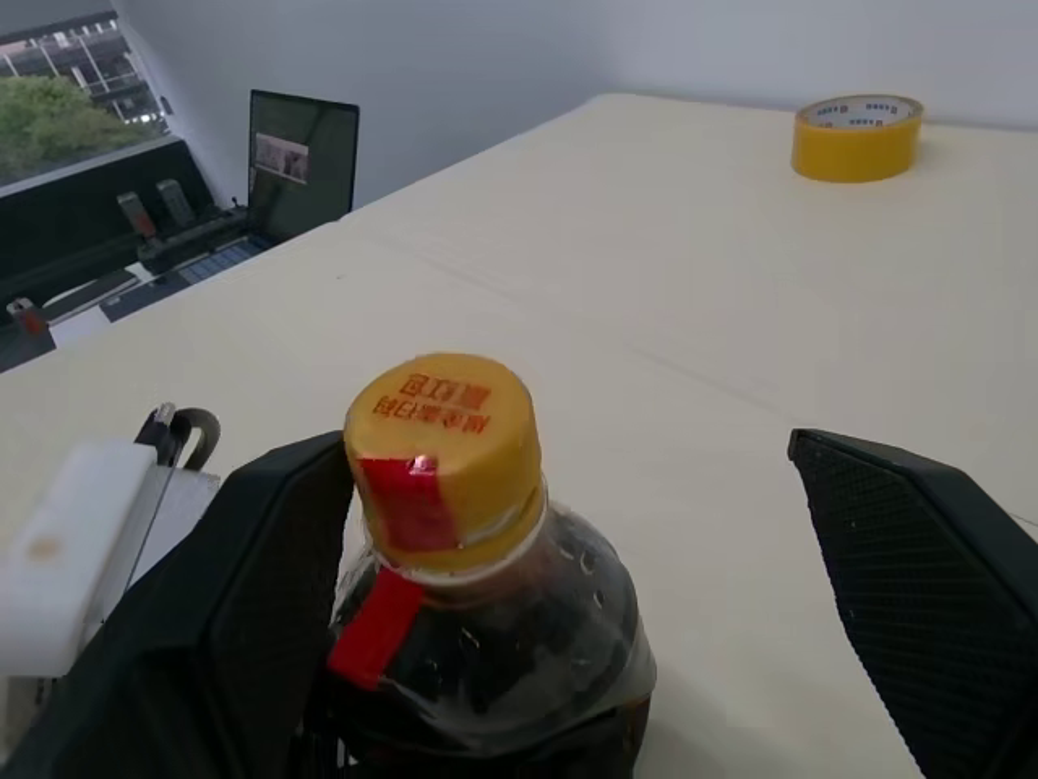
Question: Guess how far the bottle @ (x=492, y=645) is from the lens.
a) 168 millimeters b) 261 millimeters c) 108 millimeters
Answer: c

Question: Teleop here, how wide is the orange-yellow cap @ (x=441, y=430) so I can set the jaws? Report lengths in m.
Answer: 0.027 meters.

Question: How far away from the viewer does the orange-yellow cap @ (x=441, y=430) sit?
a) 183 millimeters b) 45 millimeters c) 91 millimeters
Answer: c

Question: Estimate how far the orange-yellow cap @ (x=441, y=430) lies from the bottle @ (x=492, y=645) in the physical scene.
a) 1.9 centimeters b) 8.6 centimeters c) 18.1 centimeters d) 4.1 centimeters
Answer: d

